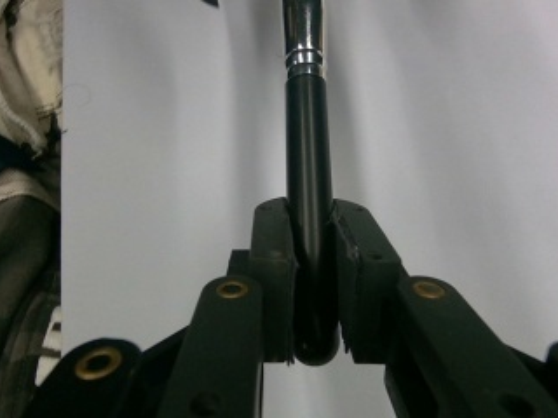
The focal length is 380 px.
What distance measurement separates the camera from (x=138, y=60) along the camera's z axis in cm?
16.8

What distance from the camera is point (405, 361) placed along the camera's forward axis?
2.65 inches

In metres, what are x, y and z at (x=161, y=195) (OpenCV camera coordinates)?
(-0.047, -0.005, 0.150)

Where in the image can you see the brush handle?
(307,131)

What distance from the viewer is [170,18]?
0.17m

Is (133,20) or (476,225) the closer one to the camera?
(476,225)

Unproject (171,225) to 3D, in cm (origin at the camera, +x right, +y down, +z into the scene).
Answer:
(-4.1, 0.6, 14.6)

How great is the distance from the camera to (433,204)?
14.1cm

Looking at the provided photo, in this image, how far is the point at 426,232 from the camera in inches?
5.46

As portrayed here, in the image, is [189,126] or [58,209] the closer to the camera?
[189,126]

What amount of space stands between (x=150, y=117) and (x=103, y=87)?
0.03 metres

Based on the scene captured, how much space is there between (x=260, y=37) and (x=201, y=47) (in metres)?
0.03

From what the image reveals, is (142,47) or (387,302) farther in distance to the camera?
(142,47)

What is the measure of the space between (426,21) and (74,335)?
0.622 feet

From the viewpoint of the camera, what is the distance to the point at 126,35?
0.17 meters

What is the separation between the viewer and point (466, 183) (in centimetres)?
14.2

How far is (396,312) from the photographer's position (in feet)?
0.23

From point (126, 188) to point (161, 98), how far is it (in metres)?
0.04
